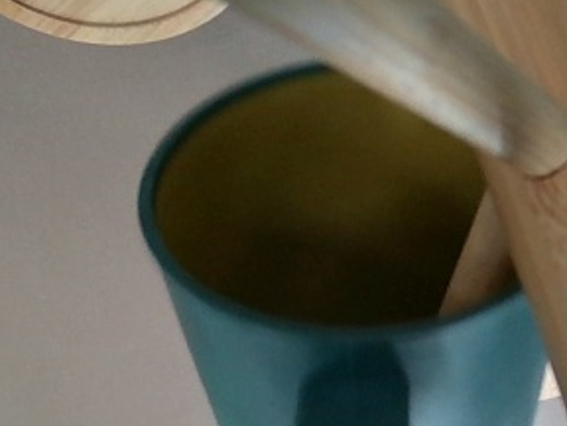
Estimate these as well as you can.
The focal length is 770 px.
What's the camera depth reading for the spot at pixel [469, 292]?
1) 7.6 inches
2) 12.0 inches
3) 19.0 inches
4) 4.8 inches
4
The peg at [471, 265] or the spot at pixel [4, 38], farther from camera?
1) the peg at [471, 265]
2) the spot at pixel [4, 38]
2
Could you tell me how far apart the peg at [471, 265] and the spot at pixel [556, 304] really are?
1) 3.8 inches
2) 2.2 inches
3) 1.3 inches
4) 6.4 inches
3
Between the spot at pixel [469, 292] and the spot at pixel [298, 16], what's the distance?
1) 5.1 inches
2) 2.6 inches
2
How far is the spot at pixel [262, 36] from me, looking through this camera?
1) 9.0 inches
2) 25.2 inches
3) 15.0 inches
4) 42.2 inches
3
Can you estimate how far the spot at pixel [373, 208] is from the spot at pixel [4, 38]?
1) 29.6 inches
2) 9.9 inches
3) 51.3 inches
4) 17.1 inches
2
